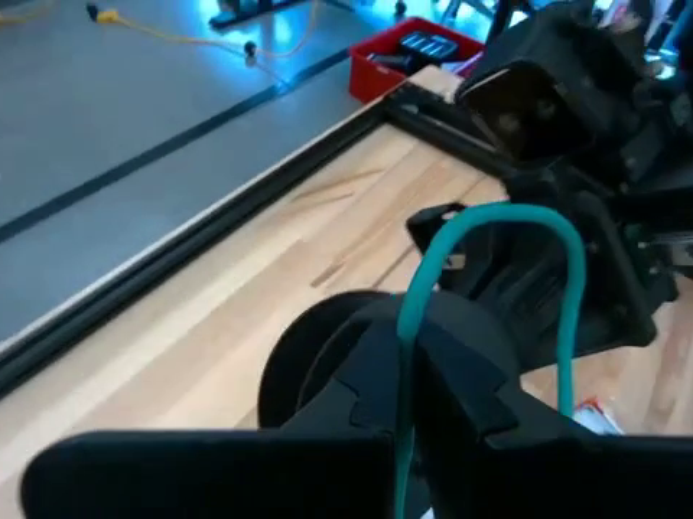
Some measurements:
please estimate depth for pixel (133, 188)
A: 31.7 inches
B: 65.3 inches

B

Depth comparison between pixel (461, 28) and pixel (211, 160): which is farther?
A: pixel (211, 160)
B: pixel (461, 28)

B

How far does pixel (194, 398) lie from the point of view of this shot?
A: 6.8 inches
B: 13.7 inches

B

